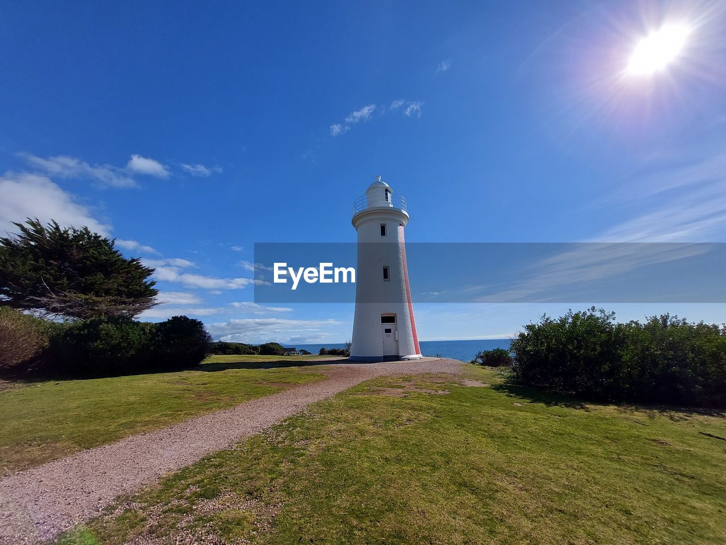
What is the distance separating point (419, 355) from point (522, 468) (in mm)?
16288

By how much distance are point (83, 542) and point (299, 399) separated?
579cm

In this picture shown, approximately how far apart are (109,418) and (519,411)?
8976 millimetres

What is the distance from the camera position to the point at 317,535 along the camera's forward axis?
285cm

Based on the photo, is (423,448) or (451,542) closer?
(451,542)

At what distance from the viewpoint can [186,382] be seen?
10867 mm

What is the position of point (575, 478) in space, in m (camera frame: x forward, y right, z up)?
(4.02, 2.78, -2.69)

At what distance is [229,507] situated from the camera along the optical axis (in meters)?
3.25

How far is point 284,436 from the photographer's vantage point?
5391 millimetres

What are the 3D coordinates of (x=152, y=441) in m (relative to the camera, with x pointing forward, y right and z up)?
(5.20, -3.57, -2.86)

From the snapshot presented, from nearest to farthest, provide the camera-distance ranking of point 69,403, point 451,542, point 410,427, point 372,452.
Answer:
point 451,542, point 372,452, point 410,427, point 69,403

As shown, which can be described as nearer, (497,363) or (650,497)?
(650,497)

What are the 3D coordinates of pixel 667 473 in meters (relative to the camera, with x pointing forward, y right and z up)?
(4.20, 4.17, -2.75)

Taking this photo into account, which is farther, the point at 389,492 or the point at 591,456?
the point at 591,456

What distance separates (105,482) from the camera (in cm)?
379

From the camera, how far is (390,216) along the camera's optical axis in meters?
20.0

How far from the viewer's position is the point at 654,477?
13.4ft

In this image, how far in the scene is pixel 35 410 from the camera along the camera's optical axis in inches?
268

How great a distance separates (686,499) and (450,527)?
9.88ft

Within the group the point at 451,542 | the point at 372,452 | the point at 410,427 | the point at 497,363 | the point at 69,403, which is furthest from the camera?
the point at 497,363

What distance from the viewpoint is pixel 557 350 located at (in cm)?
984

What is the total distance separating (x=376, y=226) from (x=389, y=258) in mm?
2245

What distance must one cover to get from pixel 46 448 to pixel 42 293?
18990 millimetres
